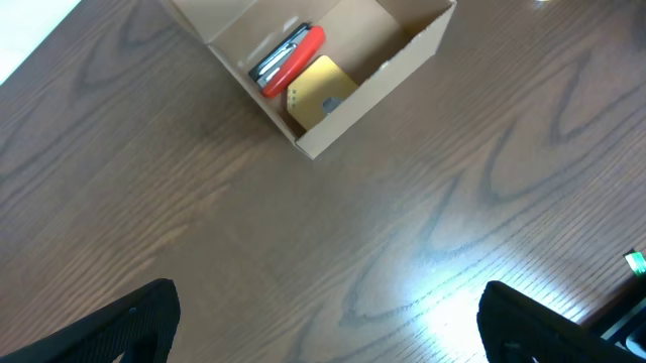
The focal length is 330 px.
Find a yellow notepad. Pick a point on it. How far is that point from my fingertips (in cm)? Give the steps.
Where the fingertips would meet: pixel (321, 297), depth ~ 9.5 cm
Yellow notepad: pixel (324, 86), depth ~ 39.0 cm
Ahead = object depth - fingertip depth = 39.0 - 9.5 = 29.5 cm
Right of the fingertips ~ 0.0 cm
Down from the fingertips ~ -14.8 cm
Distance = sqrt(ahead**2 + right**2 + down**2) = sqrt(29.5**2 + 0.0**2 + (-14.8)**2) = 33.0 cm
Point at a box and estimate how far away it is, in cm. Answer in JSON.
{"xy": [385, 33], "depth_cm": 39.5}
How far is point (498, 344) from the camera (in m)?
0.09
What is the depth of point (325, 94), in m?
0.39
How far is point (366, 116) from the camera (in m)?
0.39
